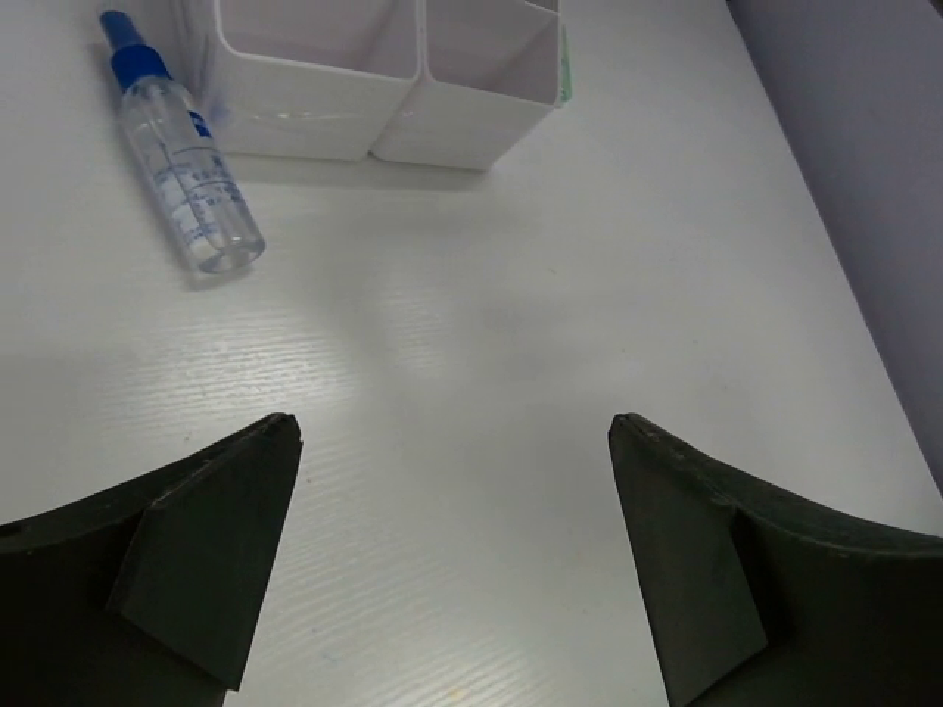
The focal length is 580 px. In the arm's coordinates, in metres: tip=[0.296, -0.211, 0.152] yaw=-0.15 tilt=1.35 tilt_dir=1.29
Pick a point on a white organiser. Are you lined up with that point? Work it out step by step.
White organiser: at (292, 77)
Where the gripper would land if lowered straight down: (305, 507)
Offset right in the image ~ -0.046 m
Offset up in the image ~ 0.169 m
Image right, in the arm's axes = (cos(yaw), sin(yaw)) = (cos(-0.15), sin(-0.15)) = (0.989, -0.149)
Image up, in the arm's axes = (-sin(yaw), cos(yaw)) = (0.149, 0.989)
Move = offset right * image right + offset up * image up = -0.046 * (0.989, -0.149) + 0.169 * (0.149, 0.989) = (-0.020, 0.174) m
New position = tip + move = (0.296, -0.211) + (-0.020, 0.174) = (0.276, -0.037) m
Length of the move = sqrt((-0.020)**2 + 0.174**2) = 0.175 m
Lined up (within 0.02 m)? 0.175 >= 0.02, so no
